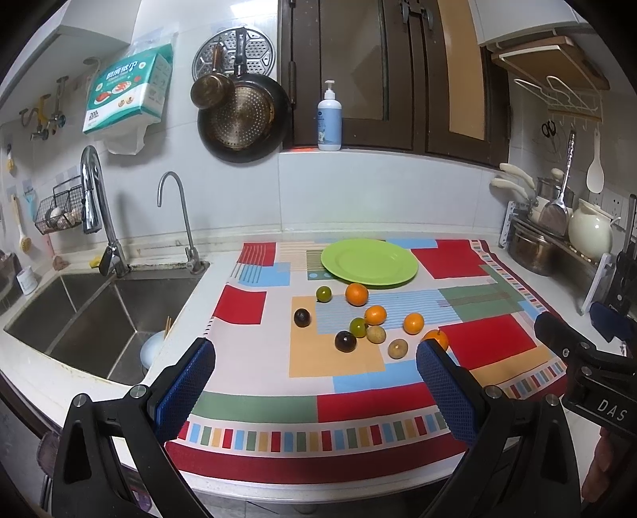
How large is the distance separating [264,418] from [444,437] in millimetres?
204

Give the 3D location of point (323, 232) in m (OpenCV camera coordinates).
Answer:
(0.019, -0.099, 0.621)

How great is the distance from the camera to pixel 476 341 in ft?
1.047

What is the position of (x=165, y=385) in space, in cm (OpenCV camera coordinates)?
(-5.3, 4.1, 6.7)

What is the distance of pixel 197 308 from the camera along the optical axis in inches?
15.97

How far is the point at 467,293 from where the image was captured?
43.6cm

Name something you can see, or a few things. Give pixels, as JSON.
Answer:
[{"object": "desk", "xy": [223, 275]}]

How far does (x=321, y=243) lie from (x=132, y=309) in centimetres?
59.3

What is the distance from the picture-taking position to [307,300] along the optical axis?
0.434 m

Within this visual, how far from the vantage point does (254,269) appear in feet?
1.732

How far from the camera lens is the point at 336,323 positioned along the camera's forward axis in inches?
14.89

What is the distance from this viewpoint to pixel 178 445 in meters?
0.185

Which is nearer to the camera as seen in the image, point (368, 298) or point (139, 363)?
point (368, 298)

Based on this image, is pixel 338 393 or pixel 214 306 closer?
pixel 338 393

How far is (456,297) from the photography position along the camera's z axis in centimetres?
42.8

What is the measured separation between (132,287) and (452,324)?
0.767 metres

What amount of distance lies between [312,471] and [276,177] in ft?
1.885

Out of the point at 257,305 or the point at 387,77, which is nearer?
the point at 257,305
